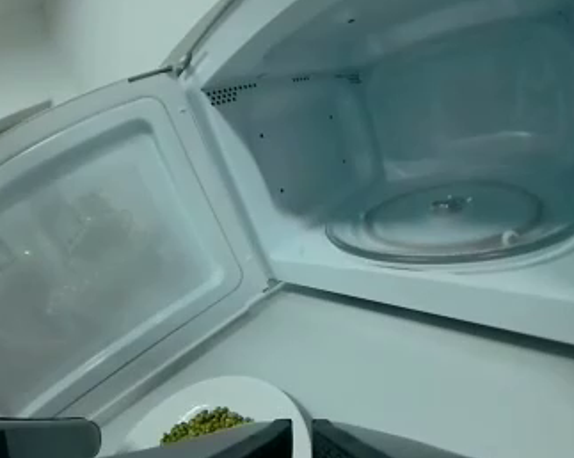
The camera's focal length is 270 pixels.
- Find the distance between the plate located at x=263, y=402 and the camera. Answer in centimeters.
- Approx. 15.0 cm.
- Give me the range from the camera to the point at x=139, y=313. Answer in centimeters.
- Approx. 22.0 cm.
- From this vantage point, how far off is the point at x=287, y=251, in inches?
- Approx. 11.1 in.
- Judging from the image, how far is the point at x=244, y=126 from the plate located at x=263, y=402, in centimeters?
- Approx. 24.6 cm.
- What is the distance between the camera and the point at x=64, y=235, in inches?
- Approx. 7.4 in.
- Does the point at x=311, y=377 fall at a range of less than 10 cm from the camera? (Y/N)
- N.
